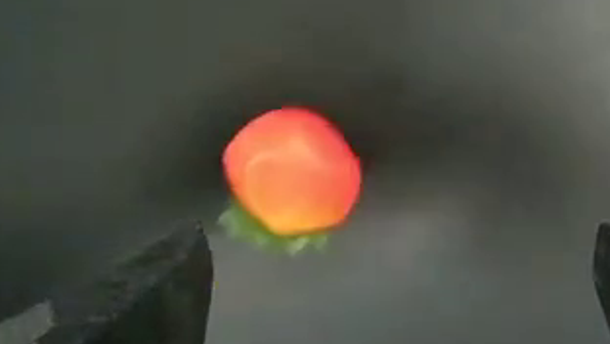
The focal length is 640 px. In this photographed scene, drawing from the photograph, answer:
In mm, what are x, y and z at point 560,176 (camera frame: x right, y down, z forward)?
(71, 1, 171)

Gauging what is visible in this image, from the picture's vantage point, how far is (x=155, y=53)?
0.177m

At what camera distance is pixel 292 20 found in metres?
0.171

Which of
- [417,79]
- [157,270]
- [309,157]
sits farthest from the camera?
[417,79]

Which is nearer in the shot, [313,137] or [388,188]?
[313,137]

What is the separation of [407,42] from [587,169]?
61 millimetres

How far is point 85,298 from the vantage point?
0.258 feet

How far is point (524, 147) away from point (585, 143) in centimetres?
1.7

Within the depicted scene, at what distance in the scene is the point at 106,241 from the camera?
0.624ft

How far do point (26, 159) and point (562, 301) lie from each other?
0.159 m

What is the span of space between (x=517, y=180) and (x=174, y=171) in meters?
0.096

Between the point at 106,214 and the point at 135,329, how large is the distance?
116 millimetres

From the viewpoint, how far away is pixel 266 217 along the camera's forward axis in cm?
15.1

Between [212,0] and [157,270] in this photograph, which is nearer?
[157,270]

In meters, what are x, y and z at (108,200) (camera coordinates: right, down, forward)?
(-0.056, 0.008, 0.187)

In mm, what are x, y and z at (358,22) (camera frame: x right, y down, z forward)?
(15, -41, 169)

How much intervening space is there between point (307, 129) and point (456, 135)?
0.151ft

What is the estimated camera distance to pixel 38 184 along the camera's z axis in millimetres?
189

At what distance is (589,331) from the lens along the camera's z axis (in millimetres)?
180

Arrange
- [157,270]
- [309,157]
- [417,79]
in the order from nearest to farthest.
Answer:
[157,270]
[309,157]
[417,79]

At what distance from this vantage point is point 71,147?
186 mm

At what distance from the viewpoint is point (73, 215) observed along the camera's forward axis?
0.622ft

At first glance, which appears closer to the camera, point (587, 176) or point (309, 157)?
point (309, 157)
